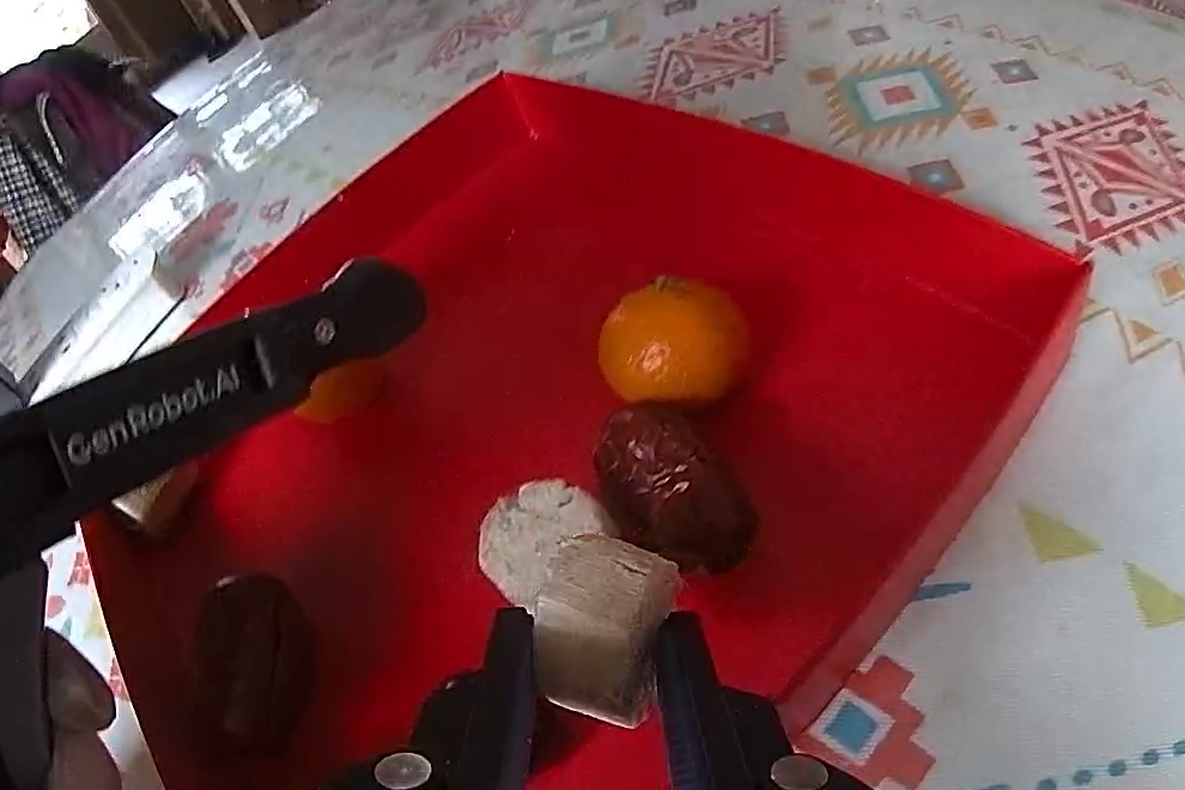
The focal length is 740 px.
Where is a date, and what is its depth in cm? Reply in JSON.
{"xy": [674, 491], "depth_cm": 15.0}
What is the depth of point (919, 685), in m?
0.14
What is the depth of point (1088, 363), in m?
0.16
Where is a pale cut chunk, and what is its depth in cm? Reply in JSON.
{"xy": [606, 629], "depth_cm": 11.2}
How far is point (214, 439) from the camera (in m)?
0.10
